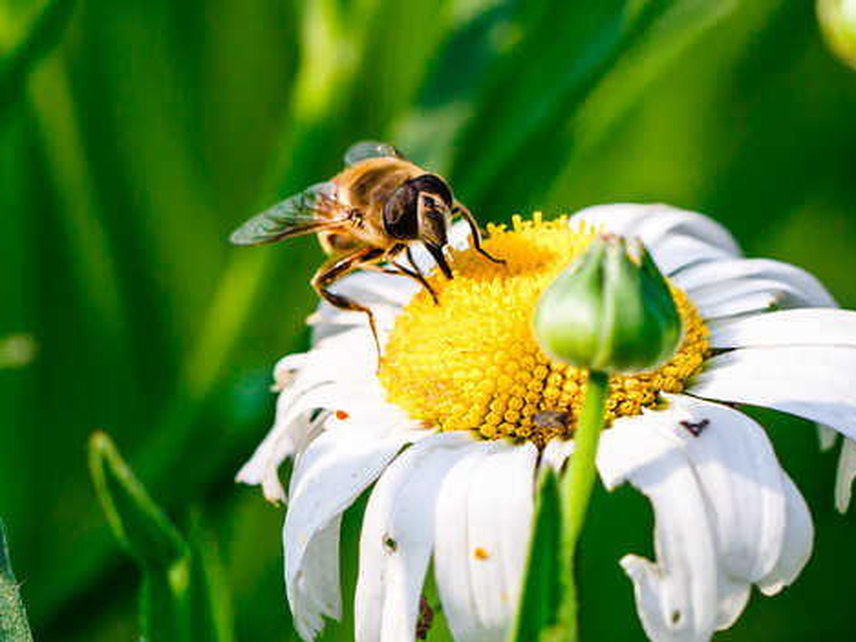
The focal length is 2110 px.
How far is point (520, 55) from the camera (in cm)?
18.0
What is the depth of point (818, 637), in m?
0.193
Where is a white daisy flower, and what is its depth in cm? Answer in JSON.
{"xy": [524, 419], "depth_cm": 12.6}
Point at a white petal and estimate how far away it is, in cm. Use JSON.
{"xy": [847, 335], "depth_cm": 13.0}
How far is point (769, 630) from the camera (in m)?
0.194
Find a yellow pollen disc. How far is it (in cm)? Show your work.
Pixel: (500, 344)
Edge pixels: (386, 344), (705, 348)
Apparent span = sqrt((705 - 386)^2 + (348 - 344)^2) = 319 px
True span ≈ 1.9 cm
Depth = focal length * true span / apparent span = 2110 * 1.9 / 319 = 12.6 cm
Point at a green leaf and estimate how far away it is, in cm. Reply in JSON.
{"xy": [181, 617], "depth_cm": 11.0}
